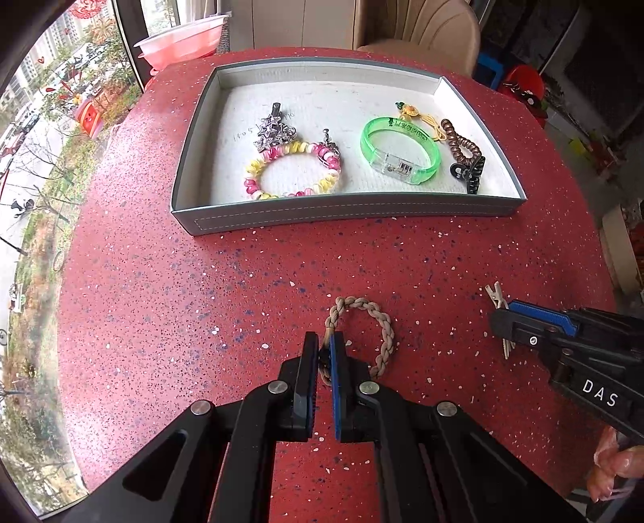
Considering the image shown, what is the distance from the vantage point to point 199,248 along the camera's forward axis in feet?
0.531

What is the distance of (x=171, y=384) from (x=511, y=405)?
0.267m

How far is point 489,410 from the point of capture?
145 millimetres

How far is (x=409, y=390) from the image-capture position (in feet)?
0.482

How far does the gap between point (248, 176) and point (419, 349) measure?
176mm

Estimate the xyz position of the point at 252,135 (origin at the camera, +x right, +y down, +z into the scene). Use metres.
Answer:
(-0.066, -0.127, 0.193)

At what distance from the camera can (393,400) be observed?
0.071 metres

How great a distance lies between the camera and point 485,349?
0.526 ft

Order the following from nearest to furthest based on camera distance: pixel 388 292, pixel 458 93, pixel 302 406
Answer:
pixel 302 406
pixel 388 292
pixel 458 93

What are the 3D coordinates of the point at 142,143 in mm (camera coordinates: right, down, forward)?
(-201, -144, 189)

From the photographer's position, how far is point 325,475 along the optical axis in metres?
0.124

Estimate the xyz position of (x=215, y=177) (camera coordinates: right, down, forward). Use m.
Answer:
(-0.089, -0.079, 0.177)

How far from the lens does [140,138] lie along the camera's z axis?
0.626 ft

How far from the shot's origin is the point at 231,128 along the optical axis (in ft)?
0.641

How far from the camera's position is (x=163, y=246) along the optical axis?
159mm

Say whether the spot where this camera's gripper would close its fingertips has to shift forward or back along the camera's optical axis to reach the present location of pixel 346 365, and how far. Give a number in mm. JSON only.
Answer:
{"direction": "back", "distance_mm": 38}

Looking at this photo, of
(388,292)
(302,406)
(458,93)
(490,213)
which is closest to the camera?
(302,406)

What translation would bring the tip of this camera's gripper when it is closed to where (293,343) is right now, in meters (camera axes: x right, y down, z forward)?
(-0.020, 0.008, 0.020)

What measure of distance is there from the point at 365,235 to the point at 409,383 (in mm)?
109

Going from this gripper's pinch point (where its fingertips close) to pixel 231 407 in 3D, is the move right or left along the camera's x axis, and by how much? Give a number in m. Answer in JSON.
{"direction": "left", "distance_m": 0.031}

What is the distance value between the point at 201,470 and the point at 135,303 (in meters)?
0.148

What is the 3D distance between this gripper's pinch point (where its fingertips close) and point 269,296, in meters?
0.049

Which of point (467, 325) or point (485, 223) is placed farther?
point (485, 223)

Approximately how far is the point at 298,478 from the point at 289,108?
317 millimetres

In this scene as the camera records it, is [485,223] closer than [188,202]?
No

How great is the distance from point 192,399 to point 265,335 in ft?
0.223
